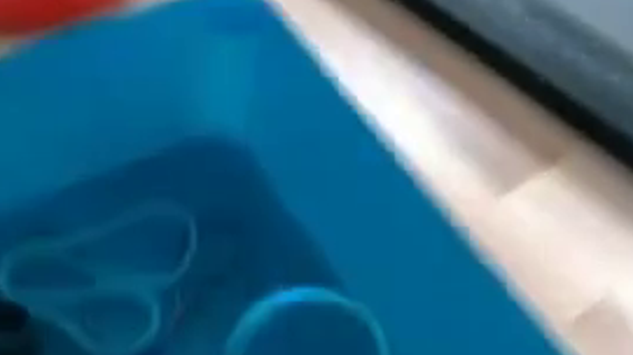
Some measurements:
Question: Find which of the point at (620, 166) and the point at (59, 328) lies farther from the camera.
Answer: The point at (620, 166).

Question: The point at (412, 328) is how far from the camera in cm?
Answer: 26.1 centimetres.

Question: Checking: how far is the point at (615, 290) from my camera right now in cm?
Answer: 30.6 centimetres.

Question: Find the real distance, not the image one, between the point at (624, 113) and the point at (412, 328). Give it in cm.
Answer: 14.7 centimetres.

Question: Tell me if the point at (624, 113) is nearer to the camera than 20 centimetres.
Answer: No.

